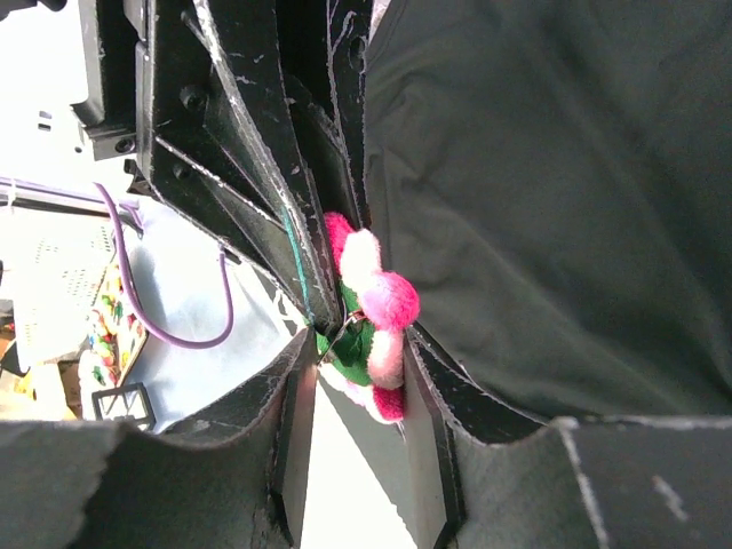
- farthest of the brooch near (x=378, y=303) and point (x=414, y=269): point (x=414, y=269)
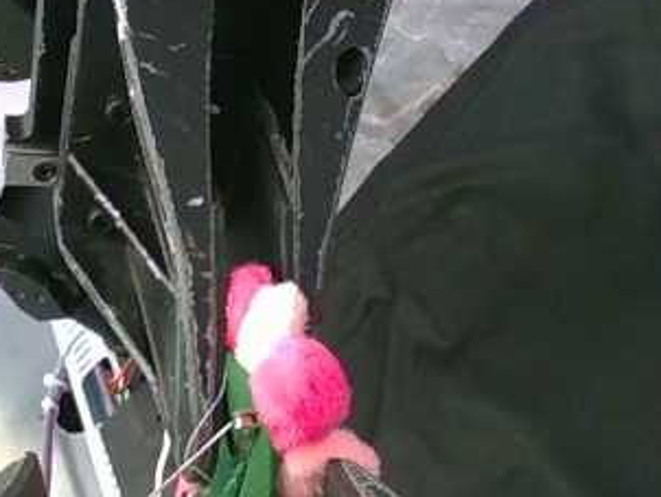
- farthest of point (x=425, y=255) and the brooch near (x=276, y=458): point (x=425, y=255)
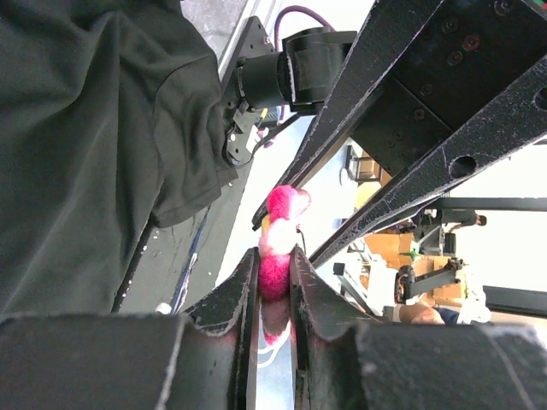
- farthest of the pink pompom near (x=275, y=272) and point (x=436, y=374): pink pompom near (x=275, y=272)
